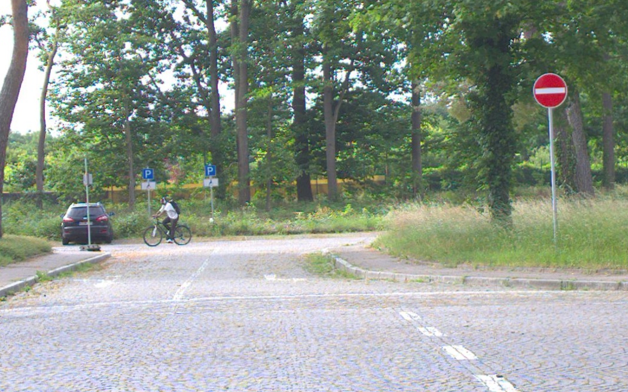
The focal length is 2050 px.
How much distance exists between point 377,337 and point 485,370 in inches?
165

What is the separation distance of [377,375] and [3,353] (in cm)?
467

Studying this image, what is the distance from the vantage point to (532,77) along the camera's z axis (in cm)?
4079

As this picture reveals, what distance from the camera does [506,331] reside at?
20.9 m

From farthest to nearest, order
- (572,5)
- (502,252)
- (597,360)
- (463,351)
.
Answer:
1. (572,5)
2. (502,252)
3. (463,351)
4. (597,360)

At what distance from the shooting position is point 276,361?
17972mm

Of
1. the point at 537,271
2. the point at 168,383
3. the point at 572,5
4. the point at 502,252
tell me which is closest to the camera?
the point at 168,383

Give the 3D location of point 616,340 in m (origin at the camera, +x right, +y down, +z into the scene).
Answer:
(2.85, 1.35, 19.30)

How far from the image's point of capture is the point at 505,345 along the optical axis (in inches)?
756

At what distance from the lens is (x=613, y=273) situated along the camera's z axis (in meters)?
33.3

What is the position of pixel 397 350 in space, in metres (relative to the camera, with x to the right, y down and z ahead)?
(0.77, 1.41, 18.84)

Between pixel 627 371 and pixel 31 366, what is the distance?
5320 millimetres

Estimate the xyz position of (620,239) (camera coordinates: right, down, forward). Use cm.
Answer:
(507, 72, 3402)

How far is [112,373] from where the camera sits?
17217 millimetres

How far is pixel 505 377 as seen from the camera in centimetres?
1606

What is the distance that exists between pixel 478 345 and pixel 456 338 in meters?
0.92

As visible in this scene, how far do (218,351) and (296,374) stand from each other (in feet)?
8.46

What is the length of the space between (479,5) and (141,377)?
69.5 feet

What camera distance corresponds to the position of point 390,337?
20.8 meters

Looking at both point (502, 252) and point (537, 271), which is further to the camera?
point (502, 252)

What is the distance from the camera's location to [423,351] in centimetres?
1876

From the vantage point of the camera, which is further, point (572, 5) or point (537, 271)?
point (572, 5)

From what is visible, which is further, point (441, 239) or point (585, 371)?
point (441, 239)
